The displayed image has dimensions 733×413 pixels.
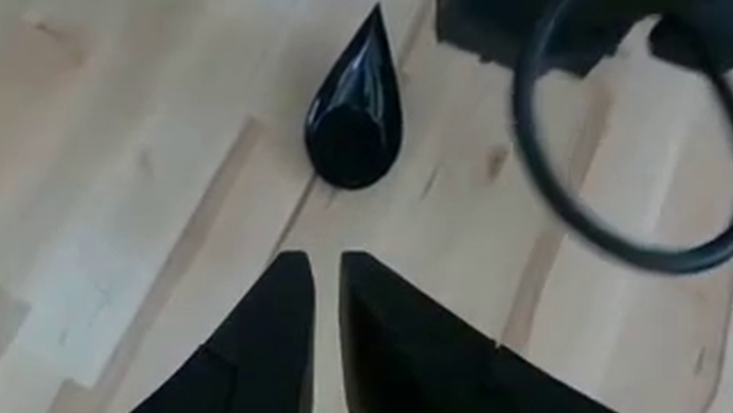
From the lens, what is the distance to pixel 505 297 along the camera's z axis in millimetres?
392

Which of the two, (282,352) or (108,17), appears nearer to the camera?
(282,352)

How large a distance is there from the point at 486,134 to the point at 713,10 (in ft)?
0.466

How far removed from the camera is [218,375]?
0.068 metres

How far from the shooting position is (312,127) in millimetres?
380

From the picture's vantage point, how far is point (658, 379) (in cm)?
40.1

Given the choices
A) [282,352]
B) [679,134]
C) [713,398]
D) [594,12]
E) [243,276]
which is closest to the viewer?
[282,352]

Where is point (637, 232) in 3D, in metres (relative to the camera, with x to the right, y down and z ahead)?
(0.142, 0.013, 0.420)

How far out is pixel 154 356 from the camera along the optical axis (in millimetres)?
342

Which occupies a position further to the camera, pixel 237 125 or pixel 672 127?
pixel 672 127

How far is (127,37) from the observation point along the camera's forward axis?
376 millimetres

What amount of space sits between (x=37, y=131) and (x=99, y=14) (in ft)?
0.236

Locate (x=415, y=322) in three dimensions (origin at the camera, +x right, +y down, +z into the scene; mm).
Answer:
(5, 12, 83)

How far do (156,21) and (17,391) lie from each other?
7.74 inches

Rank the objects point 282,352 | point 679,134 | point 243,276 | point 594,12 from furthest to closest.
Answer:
point 679,134 > point 243,276 > point 594,12 > point 282,352

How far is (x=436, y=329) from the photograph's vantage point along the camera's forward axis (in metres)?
0.082

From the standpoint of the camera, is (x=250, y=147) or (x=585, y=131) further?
(x=585, y=131)

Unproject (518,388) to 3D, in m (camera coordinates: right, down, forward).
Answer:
(0.013, 0.016, 0.070)

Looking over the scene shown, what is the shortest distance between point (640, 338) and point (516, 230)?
3.22 inches

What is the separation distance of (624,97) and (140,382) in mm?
304

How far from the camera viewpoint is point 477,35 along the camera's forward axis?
0.264 metres

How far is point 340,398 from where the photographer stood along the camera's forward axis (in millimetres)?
359

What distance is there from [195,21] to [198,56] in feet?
0.067
